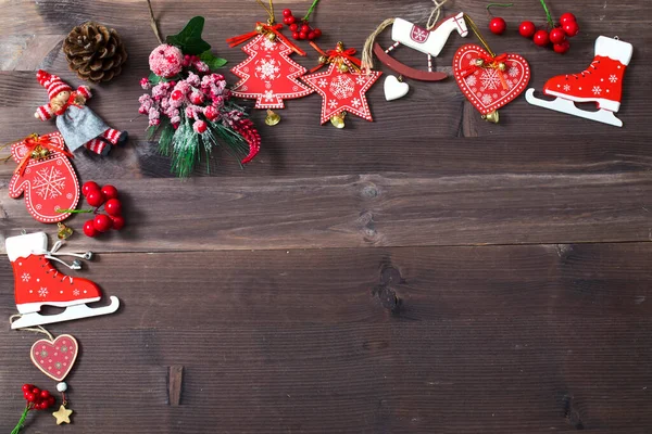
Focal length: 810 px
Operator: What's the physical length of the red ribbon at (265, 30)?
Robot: approximately 66 mm
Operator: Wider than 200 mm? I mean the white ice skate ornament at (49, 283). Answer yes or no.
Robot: no
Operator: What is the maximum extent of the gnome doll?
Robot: approximately 87 mm
